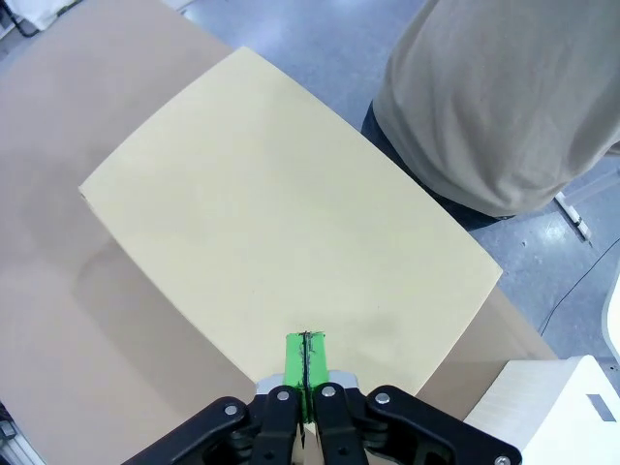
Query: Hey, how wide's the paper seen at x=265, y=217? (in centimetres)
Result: 21.1 centimetres
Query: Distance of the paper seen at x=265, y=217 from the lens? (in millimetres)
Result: 278 millimetres
